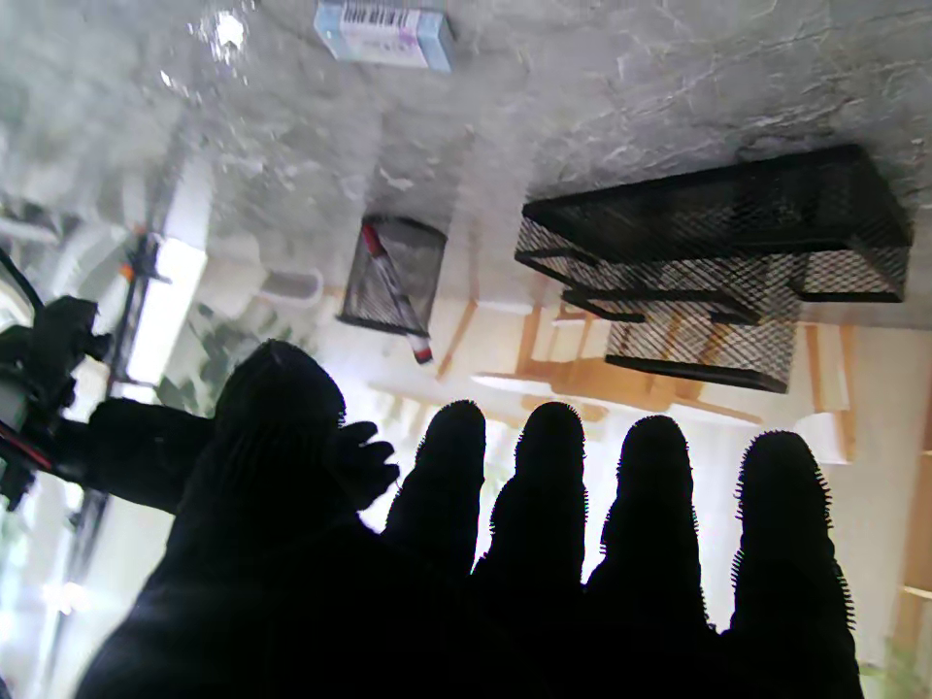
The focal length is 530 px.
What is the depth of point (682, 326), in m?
0.316
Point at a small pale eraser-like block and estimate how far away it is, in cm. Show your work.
Location: (371, 32)
Endpoints: (315, 26), (452, 42)
Apparent size = √((452 − 315)² + (42 − 26)²) = 138 px
Physical size ≈ 5.6 cm
Distance from the camera = focal length × physical size / apparent size = 530 × 5.6 / 138 = 21.5 cm
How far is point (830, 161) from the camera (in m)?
0.225
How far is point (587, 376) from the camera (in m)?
0.664
